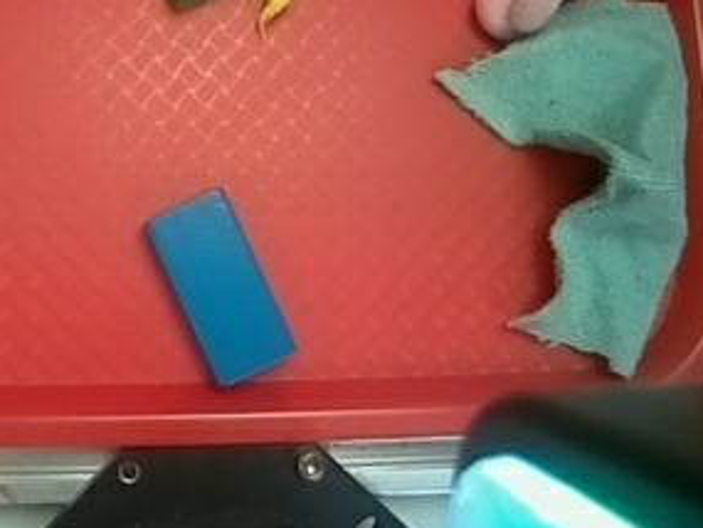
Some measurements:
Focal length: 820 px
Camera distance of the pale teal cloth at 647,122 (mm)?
302

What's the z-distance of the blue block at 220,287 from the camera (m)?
0.277

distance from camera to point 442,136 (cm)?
31.0

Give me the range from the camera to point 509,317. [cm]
31.7

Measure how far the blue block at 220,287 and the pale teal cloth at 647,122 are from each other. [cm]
15.8

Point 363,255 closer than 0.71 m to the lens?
yes

